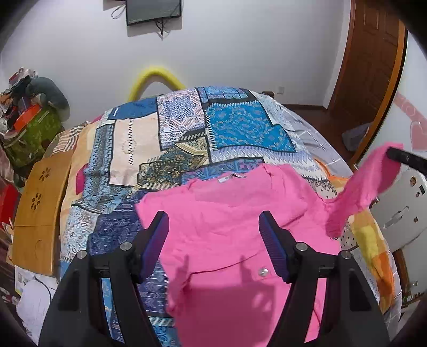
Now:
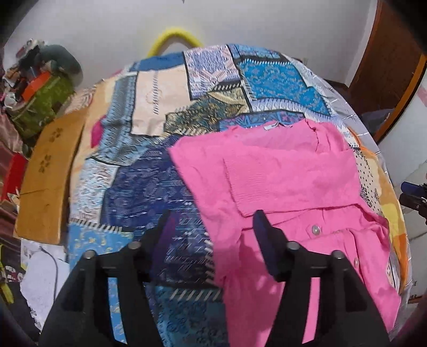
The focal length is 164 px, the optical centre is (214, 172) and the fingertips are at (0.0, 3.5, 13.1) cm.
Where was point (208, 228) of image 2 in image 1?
[166, 271]
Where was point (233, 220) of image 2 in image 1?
[185, 266]
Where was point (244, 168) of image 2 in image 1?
[195, 221]
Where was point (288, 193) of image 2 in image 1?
[235, 242]
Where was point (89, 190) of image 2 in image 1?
[75, 234]
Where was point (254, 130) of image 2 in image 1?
[210, 184]
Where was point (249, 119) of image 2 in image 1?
[208, 171]
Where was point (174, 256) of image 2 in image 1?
[142, 291]
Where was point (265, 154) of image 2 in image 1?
[214, 209]
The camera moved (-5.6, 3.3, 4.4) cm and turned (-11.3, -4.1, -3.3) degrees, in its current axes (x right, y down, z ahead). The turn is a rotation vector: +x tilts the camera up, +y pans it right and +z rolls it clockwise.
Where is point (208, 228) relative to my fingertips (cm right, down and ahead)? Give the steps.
Same point in image 1: (166, 271)
Lens distortion: too large to triangulate
Depth by eye: about 19.6 cm
Right of the camera: about -0.7 cm
Down from the camera: about 7.0 cm
From the fingertips = (right, down, depth) - fingertips = (-0.7, 7.0, 19.6) - (0.0, 3.5, 13.1) = (-0.7, 3.5, 6.5) cm
Between the fingers? no
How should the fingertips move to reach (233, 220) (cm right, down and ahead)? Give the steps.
Same point in image 1: (185, 266)
Lens distortion: too large to triangulate
Depth by eye: about 18.9 cm
Right of the camera: about 2.3 cm
Down from the camera: about 5.8 cm
From the fingertips = (right, down, depth) - fingertips = (2.3, 5.8, 18.9) - (0.0, 3.5, 13.1) = (2.3, 2.3, 5.8) cm
Between the fingers? no
